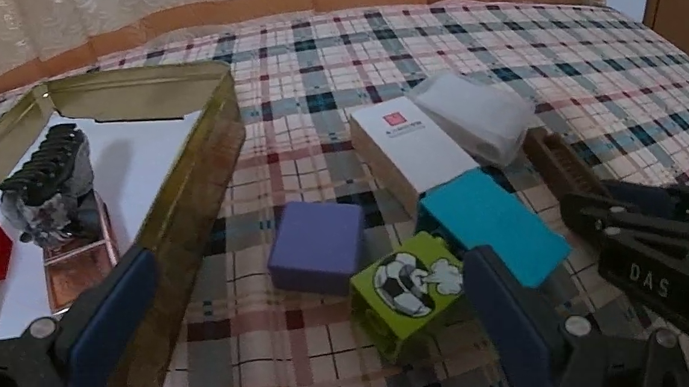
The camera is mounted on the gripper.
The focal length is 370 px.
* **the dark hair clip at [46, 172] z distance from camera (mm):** 140
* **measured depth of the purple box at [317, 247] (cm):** 15.3
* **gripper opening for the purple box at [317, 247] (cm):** 3.7
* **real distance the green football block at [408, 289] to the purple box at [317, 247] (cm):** 4.6
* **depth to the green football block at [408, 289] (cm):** 12.0
